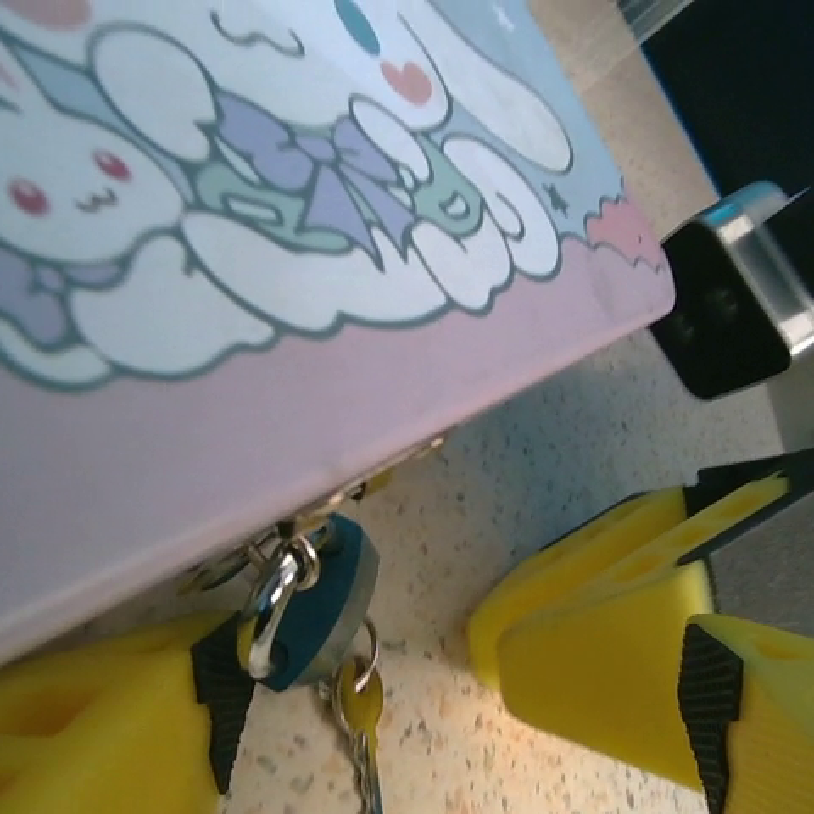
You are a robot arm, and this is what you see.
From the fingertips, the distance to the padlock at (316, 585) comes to 3 cm.
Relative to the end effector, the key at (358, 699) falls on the left.
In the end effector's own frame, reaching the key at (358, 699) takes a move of 2 cm to the left, 3 cm down and 2 cm forward.
